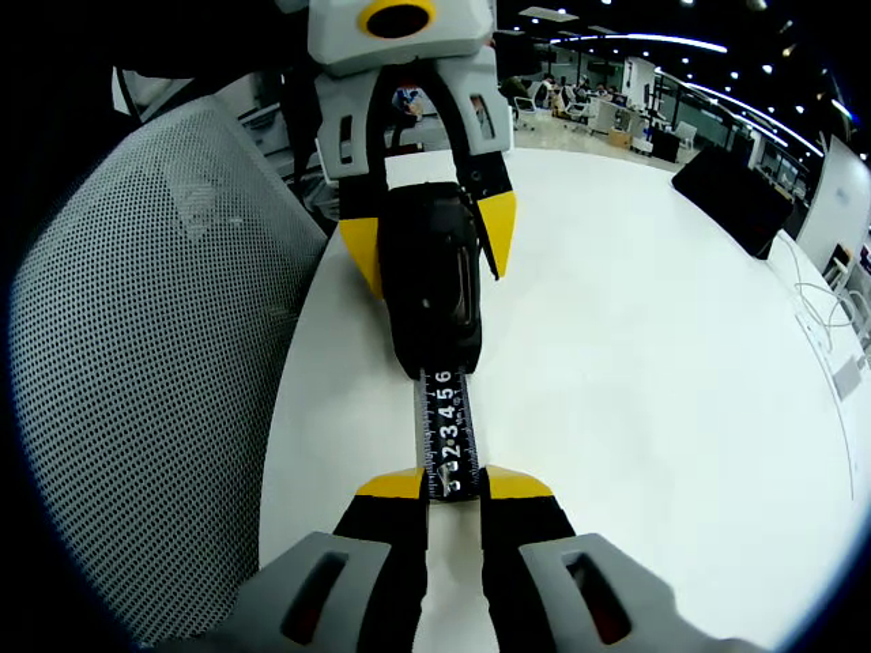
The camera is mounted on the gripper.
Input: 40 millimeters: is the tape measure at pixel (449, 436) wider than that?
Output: No
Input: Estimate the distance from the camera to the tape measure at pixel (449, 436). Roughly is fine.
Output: The tape measure at pixel (449, 436) sits about 127 millimeters away.
